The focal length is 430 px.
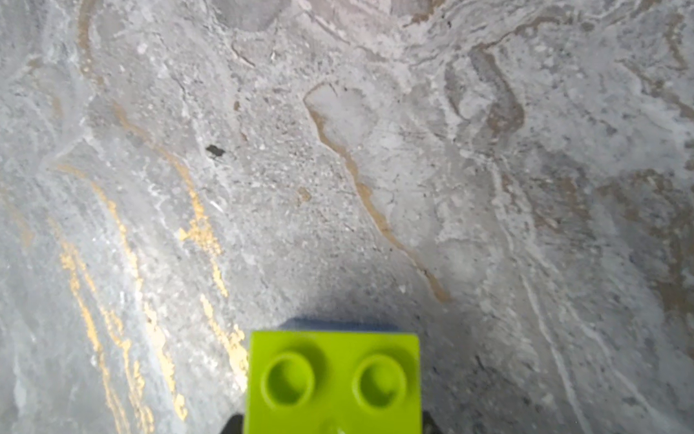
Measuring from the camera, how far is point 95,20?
13.5 cm

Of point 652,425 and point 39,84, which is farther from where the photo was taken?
point 39,84

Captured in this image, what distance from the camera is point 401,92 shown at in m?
0.12

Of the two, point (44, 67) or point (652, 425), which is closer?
point (652, 425)

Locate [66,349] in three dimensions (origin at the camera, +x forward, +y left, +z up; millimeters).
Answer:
(126, 82, -36)

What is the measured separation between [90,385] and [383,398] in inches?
3.63

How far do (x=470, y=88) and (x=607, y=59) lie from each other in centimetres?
3.8

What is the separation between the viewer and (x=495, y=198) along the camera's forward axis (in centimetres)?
12.1

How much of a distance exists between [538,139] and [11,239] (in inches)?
6.26

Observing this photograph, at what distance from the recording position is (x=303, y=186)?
125 millimetres

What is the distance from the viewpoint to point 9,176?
0.13 metres

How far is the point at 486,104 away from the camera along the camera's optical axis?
4.85 inches

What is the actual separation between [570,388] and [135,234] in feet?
0.41

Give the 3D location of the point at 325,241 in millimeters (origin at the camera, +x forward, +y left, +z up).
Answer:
(123, 6, -6)

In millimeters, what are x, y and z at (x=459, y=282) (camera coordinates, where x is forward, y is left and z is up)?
(120, -30, -16)

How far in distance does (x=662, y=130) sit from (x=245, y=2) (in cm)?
12.4

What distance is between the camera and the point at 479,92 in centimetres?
12.4

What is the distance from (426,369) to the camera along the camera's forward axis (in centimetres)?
11.8

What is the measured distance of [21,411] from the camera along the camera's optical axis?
12.6cm
